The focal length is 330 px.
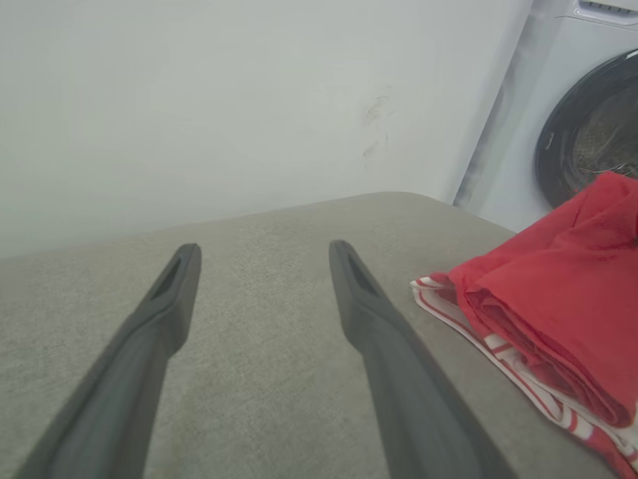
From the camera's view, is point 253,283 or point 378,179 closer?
point 253,283

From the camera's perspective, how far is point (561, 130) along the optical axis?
982 mm

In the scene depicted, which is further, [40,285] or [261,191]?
[261,191]

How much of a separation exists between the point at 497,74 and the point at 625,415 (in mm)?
1058

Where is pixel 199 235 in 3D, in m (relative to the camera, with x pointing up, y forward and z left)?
(0.005, 0.349, 0.132)

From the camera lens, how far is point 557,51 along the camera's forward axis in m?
0.913

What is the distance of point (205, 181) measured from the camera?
1.825 feet

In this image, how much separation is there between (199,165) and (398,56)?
0.503 meters

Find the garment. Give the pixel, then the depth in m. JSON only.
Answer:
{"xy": [572, 313], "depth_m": 0.257}

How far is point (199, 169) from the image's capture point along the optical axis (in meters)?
0.539

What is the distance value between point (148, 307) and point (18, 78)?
0.459 meters

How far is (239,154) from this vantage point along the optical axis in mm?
575

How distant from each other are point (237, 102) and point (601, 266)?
508mm

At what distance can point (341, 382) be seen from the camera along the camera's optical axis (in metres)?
0.214

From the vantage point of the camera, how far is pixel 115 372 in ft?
0.199

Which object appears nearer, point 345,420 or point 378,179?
point 345,420

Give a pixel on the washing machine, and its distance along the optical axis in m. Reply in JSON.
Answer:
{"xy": [619, 120], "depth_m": 0.929}

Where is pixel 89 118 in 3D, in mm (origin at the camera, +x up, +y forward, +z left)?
(166, 399, 311)

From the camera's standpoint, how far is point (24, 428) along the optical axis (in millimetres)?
146
